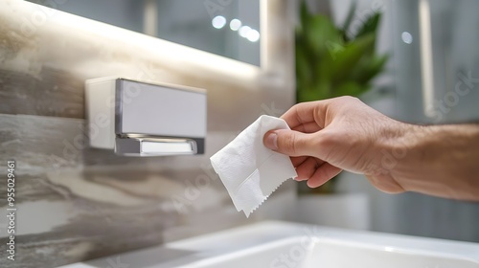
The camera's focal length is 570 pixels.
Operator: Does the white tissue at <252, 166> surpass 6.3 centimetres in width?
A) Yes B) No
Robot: A) Yes
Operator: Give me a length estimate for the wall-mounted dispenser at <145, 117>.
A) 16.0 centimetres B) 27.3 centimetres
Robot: A) 16.0 centimetres
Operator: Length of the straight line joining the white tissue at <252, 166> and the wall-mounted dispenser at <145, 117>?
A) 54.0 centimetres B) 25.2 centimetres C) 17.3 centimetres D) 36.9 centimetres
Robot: C) 17.3 centimetres
